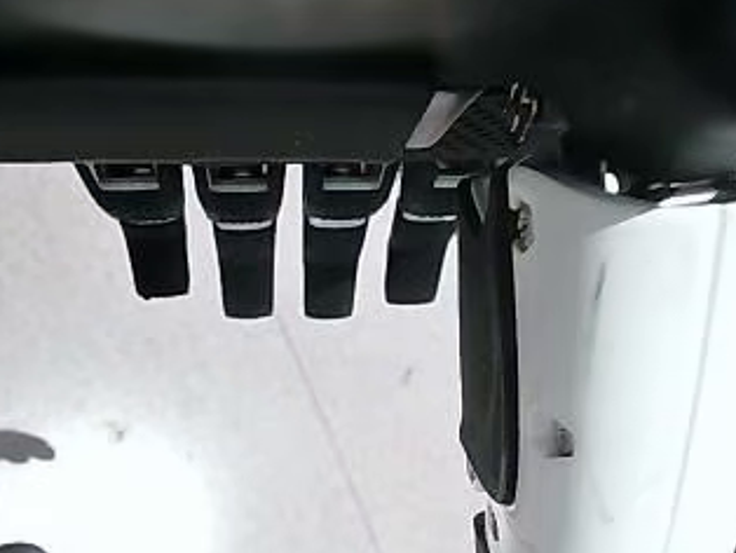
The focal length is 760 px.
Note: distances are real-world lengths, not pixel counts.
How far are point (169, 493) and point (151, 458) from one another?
1.60 inches

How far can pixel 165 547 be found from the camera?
727mm

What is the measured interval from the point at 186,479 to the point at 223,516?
56 millimetres

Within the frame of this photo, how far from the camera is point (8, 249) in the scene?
71.7 centimetres

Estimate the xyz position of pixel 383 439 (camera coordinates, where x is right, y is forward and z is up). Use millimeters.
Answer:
(16, 835, -180)

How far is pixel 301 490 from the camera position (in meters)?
0.789

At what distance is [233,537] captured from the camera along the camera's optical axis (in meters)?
0.755

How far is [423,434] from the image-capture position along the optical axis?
0.854 meters

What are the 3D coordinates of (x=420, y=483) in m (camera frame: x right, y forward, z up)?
(0.058, 0.843, -0.233)

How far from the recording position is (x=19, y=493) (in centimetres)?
68.4

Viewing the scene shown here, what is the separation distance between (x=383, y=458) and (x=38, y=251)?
0.420 m

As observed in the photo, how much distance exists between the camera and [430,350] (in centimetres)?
87.3

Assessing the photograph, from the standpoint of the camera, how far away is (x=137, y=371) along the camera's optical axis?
0.745 meters

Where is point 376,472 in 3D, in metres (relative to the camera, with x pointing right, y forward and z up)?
(0.008, 0.825, -0.215)

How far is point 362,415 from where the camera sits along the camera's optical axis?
2.719 ft
